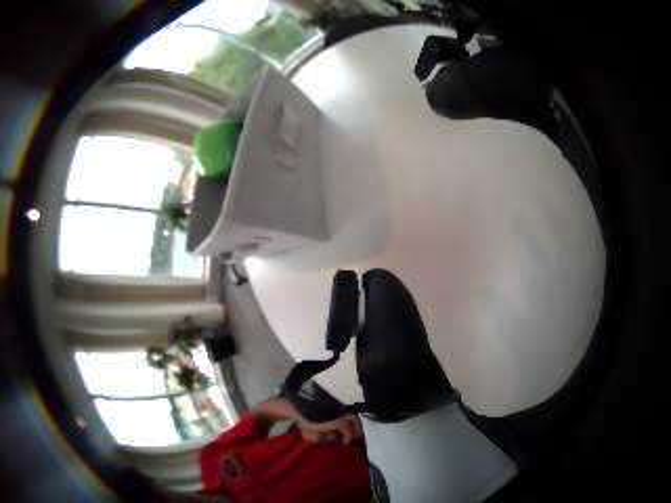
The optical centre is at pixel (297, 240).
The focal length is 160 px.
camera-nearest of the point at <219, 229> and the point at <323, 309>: The point at <219, 229>.
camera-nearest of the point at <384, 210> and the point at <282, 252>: The point at <384, 210>.
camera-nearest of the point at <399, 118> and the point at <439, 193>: The point at <439, 193>.
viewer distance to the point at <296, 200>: 20 centimeters.
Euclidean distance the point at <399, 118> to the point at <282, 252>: 29 centimeters.
